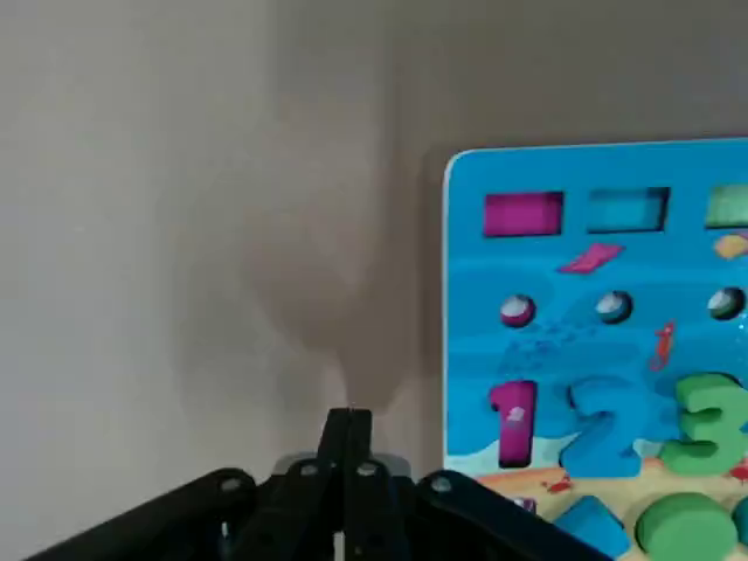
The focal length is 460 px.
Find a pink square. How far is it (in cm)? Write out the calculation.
Pixel: (512, 213)
Edges: (485, 215), (562, 213)
Apparent size = √((562 - 485)² + (215 - 213)²) = 77 px
Actual size ≈ 2.5 cm
Depth = focal length × actual size / apparent size = 460 × 2.5 / 77 = 14.9 cm
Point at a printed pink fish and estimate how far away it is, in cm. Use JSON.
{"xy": [598, 254], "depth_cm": 14.9}
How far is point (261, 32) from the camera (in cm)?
13.4
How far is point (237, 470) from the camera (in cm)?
10.9
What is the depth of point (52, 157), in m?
0.146
